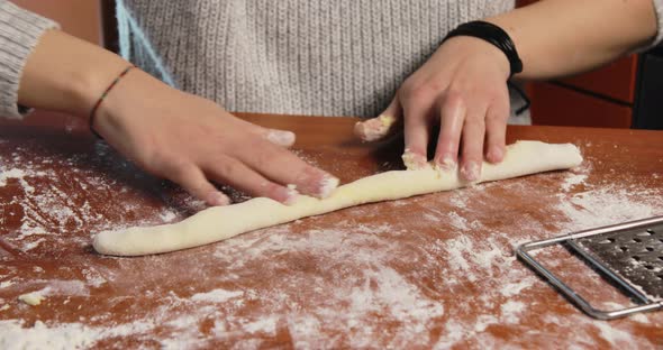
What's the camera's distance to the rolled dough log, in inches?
30.5 inches
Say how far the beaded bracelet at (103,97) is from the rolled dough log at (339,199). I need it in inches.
7.9 inches
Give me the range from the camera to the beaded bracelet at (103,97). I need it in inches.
32.4 inches
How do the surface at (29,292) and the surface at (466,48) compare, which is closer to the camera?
the surface at (29,292)
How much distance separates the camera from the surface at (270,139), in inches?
31.9 inches
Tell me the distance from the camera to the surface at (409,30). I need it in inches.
39.3 inches
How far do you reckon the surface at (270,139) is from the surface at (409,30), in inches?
9.7 inches
